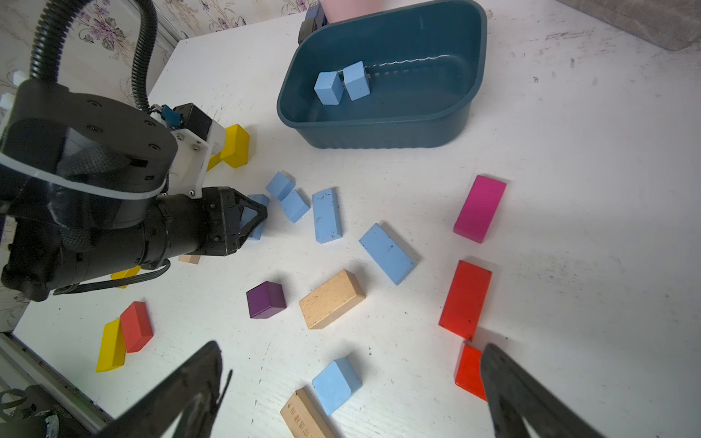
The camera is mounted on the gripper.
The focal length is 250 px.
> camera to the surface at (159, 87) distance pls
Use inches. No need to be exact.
About 24 inches
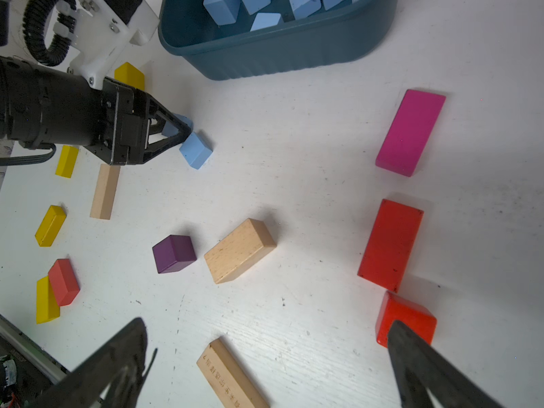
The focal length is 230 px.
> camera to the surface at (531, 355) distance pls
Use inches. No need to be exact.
About 6 inches
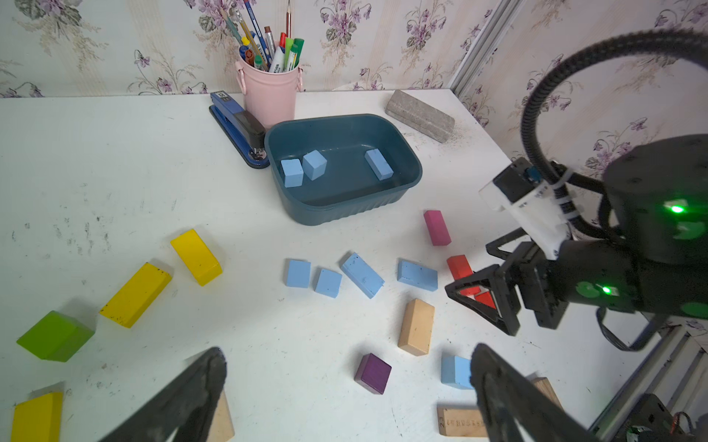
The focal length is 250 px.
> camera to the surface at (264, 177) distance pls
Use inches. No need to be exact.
About 16 inches
